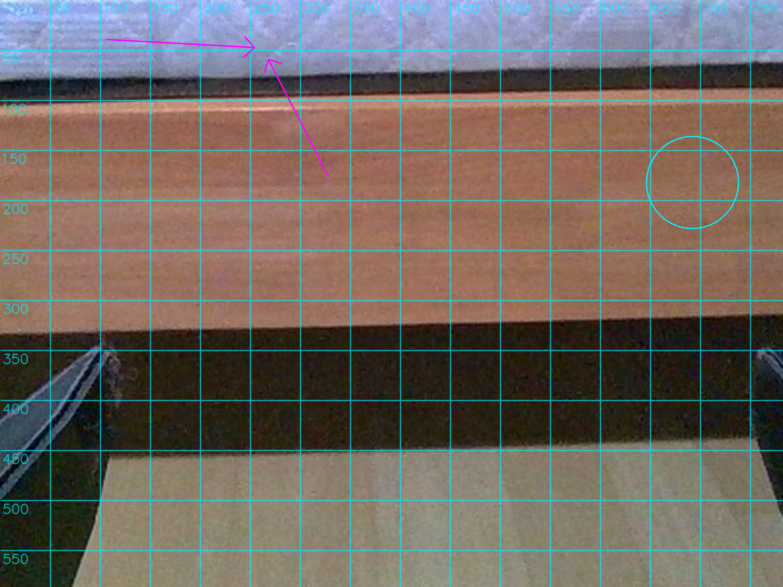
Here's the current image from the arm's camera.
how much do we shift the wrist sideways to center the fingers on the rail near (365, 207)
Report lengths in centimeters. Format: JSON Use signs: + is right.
{"right_cm": -0.9}
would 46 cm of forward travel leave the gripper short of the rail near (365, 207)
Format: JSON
{"result": false}
